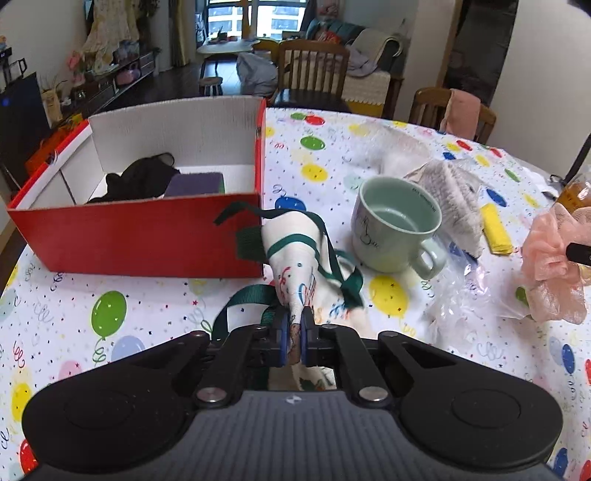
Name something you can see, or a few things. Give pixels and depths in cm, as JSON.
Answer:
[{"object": "black cloth", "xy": [137, 181], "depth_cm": 31.9}, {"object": "grey fuzzy towel", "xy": [458, 196], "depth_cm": 27.1}, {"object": "pale green mug", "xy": [395, 229], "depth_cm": 22.4}, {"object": "red box", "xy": [140, 233], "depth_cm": 20.4}, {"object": "purple sponge", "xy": [194, 185], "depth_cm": 30.9}, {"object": "yellow cloth", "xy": [495, 229], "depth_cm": 32.0}]

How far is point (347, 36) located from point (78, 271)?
2976 mm

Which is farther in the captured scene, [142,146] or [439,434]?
[142,146]

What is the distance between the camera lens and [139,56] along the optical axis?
2619mm

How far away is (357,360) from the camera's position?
0.074 m

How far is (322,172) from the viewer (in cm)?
39.3

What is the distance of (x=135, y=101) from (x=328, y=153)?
3.151m

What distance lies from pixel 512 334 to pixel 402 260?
174mm

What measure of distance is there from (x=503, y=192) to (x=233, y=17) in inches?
192.58

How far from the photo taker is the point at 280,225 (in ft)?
0.584

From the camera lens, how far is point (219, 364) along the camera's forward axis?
7.1 centimetres

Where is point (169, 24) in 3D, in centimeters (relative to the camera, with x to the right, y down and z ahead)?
(-188.4, -341.5, 289.3)

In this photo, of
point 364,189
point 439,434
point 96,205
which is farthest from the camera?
point 364,189

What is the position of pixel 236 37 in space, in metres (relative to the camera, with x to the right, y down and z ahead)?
(-0.807, -3.000, 3.079)

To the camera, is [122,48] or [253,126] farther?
[122,48]

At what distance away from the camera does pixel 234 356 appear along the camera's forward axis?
0.250 feet

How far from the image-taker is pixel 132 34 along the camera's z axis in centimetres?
237.0

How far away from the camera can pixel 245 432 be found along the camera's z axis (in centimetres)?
4.7
